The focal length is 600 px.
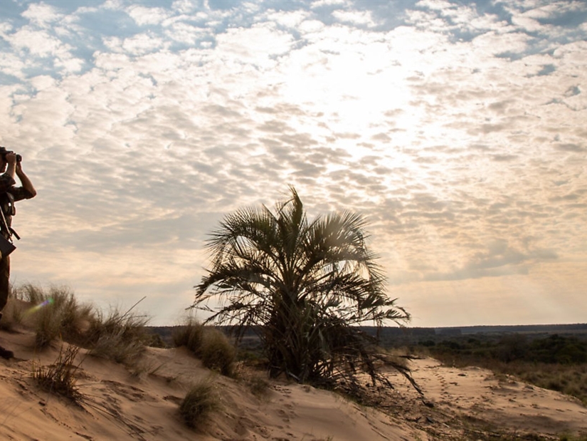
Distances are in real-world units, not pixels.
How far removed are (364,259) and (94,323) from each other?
5701 mm

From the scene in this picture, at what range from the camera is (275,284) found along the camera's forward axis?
39.5 ft

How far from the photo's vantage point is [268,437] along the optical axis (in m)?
7.45

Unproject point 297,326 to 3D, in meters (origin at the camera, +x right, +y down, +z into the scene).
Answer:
(0.06, 2.02, 11.43)

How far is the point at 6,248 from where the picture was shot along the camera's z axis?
6016 mm

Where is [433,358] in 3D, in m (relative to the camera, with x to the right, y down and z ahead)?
(5.40, 5.34, 23.54)

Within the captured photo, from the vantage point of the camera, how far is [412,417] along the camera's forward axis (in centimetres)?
1156

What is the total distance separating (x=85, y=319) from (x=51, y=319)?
1643 mm

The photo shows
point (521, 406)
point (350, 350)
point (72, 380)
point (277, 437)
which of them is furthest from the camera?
point (521, 406)

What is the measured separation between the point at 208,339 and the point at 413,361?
12.7 meters

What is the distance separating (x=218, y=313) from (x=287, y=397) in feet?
9.79

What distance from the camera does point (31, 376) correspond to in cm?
586

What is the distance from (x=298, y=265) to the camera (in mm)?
12319

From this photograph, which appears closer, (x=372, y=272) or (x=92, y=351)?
(x=92, y=351)

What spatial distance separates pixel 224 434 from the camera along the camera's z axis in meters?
6.96

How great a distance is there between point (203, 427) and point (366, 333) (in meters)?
5.78

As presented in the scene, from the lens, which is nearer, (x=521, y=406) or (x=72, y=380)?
(x=72, y=380)

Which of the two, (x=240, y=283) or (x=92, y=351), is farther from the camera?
(x=240, y=283)

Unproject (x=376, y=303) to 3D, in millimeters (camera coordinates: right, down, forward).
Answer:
(1656, 1665, 12206)

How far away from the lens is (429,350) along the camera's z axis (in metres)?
31.6

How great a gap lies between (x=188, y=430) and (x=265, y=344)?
5478 mm

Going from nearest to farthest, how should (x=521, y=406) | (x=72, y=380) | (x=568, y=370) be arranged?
(x=72, y=380) → (x=521, y=406) → (x=568, y=370)

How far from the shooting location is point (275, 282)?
12.1 metres
